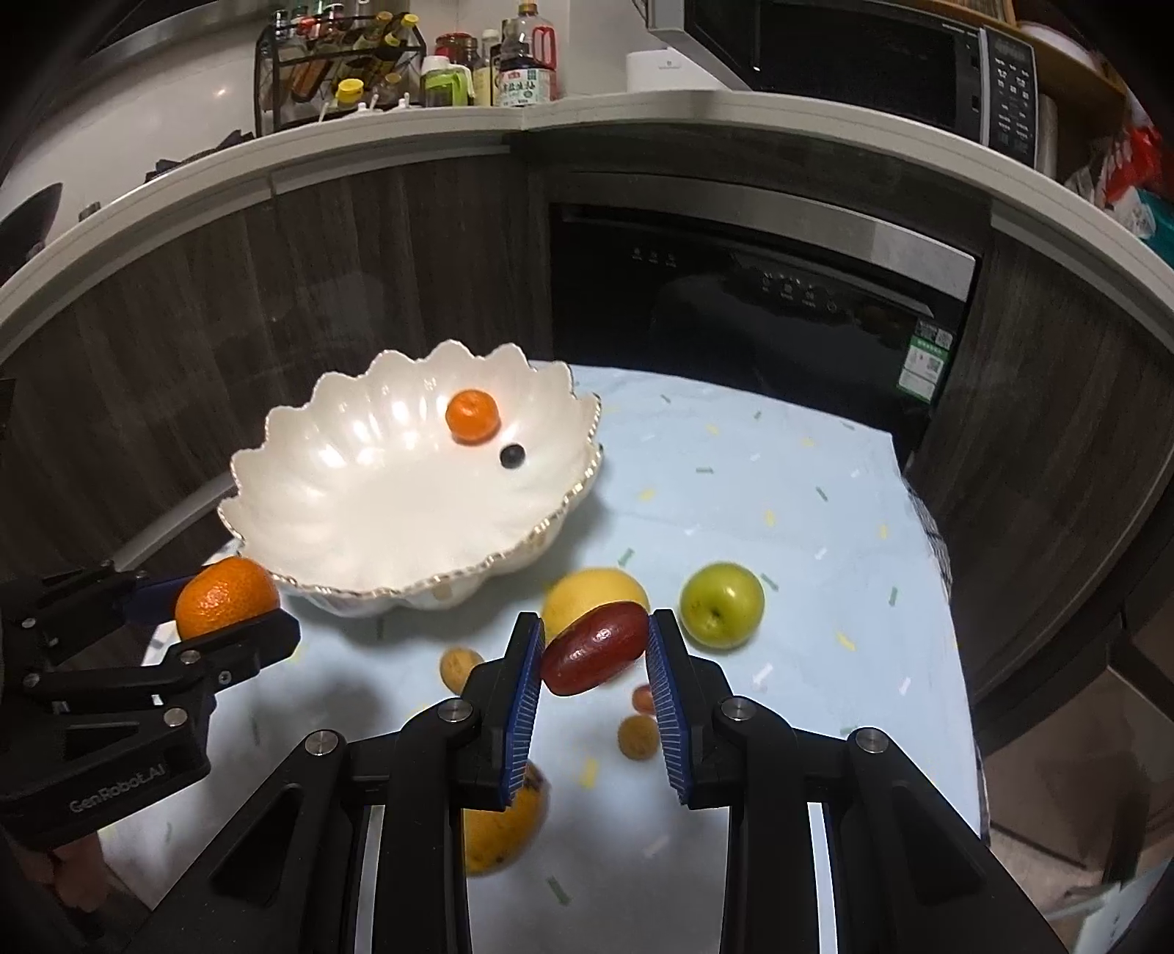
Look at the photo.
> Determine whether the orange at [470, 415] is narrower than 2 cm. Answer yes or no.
No.
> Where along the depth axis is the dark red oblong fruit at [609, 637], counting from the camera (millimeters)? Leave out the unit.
111
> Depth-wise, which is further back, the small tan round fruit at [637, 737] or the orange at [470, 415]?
orange
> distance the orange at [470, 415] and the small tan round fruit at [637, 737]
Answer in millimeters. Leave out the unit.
275
